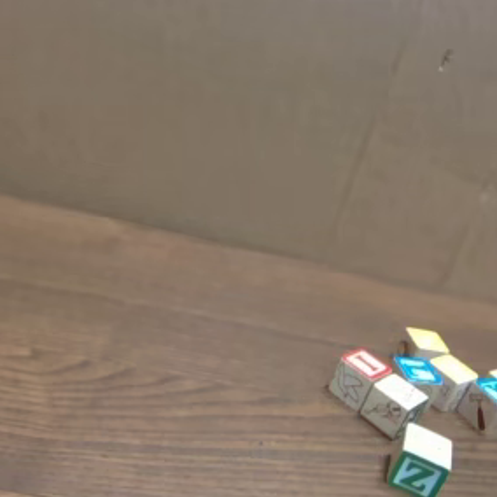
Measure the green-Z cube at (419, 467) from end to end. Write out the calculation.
Actual span ≈ 4.0 cm
Edge pixels: (410, 490), (434, 432)
Span in the image = √((434 − 410)² + (490 − 432)²) = 63 px
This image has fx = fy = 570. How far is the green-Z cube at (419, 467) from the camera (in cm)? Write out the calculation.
Depth = focal length × actual span / span in the image = 570 × 4.0 / 63 = 36.2 cm
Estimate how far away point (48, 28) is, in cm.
52.8
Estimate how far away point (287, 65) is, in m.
0.543
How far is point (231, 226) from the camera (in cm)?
62.2
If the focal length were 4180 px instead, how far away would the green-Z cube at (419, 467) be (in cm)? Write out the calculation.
Depth = focal length × actual span / span in the image = 4180 × 4.0 / 63 = 265.4 cm
